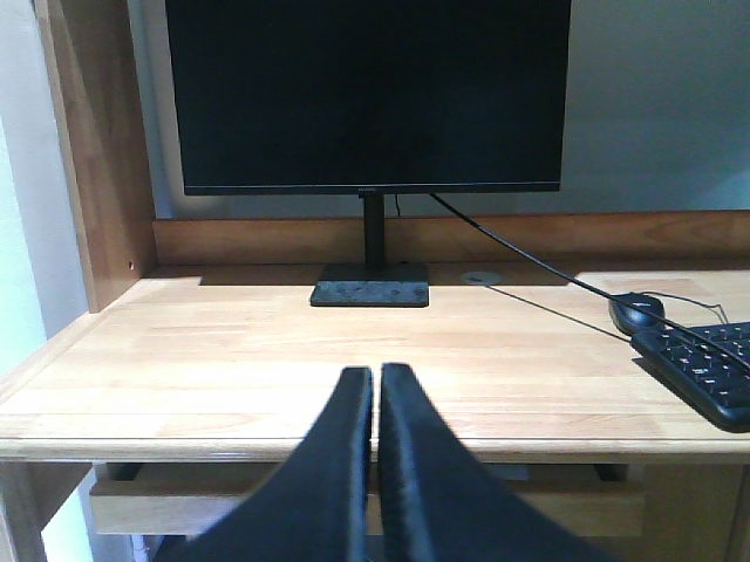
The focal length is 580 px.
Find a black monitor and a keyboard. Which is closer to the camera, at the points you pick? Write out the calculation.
Black monitor: pixel (367, 95), depth ≈ 81.3 cm
Keyboard: pixel (707, 370), depth ≈ 59.2 cm
Depths: 59.2 < 81.3
Closer to the camera: keyboard
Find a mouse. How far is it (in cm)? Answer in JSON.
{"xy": [638, 312], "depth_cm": 73.2}
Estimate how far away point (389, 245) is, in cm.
100.3
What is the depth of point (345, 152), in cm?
83.5
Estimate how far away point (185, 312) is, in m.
0.812
